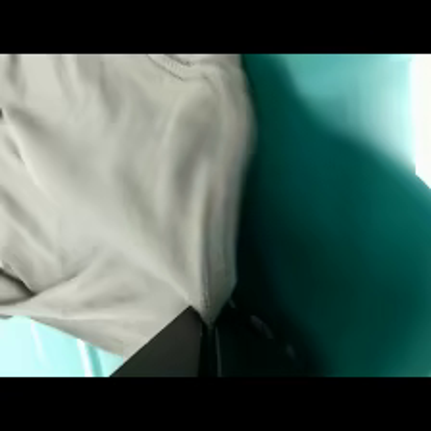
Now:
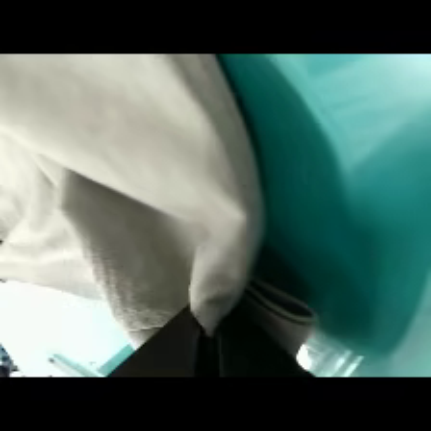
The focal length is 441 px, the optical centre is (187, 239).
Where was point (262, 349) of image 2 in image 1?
on the gripper
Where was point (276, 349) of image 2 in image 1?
on the gripper
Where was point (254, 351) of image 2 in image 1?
on the gripper
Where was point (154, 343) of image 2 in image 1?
on the gripper
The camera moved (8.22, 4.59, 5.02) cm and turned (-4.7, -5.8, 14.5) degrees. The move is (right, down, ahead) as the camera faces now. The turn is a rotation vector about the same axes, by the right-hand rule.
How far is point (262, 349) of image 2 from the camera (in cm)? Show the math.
Match in image 1: it moves with the camera, so can't triangulate
Depth by eye ≈ 14.1 cm
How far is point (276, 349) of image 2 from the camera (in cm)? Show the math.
Match in image 1: it moves with the camera, so can't triangulate
Depth by eye ≈ 14.1 cm
